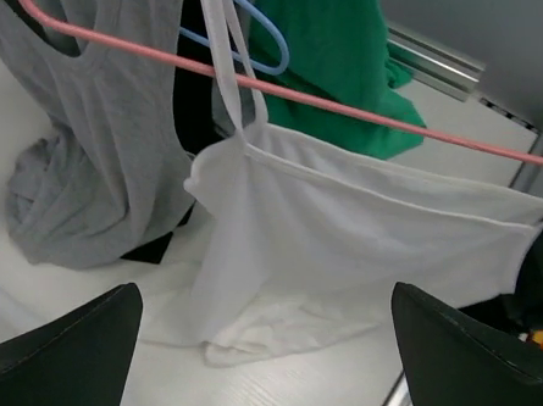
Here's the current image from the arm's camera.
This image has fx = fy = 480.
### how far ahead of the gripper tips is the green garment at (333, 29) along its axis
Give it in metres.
0.296 metres.

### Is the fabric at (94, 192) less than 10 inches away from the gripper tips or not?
No.

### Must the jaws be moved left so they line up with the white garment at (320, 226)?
No.

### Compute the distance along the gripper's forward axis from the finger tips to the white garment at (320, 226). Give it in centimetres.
13.1 centimetres.

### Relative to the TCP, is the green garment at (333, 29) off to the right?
Yes.

